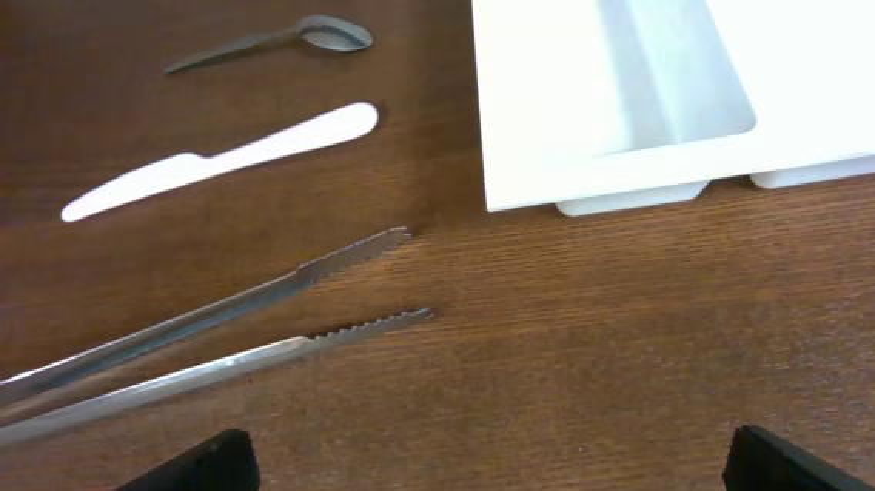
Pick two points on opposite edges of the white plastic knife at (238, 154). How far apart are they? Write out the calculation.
Physical span ≈ 17.4 cm
Opposite edges: (66, 205), (377, 114)
Apparent span = √((377 - 66)² + (205 - 114)²) = 324 px
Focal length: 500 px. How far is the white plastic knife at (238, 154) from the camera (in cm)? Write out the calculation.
Distance from the camera = focal length · physical span / apparent span = 500 · 17.4 / 324 = 26.9 cm
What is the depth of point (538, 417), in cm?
17.6
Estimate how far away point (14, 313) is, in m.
0.238
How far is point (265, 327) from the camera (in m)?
0.211
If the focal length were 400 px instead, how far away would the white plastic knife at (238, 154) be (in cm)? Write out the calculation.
Distance from the camera = focal length · physical span / apparent span = 400 · 17.4 / 324 = 21.5 cm
